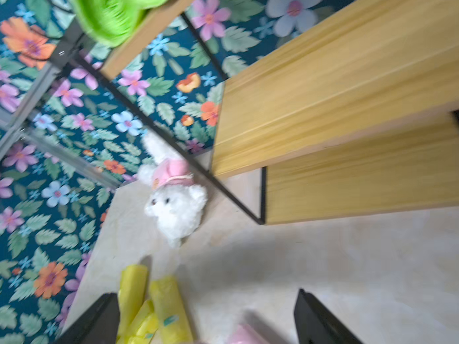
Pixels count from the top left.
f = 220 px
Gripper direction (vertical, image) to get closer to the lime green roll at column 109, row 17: up.
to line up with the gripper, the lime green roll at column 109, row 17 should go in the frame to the right.
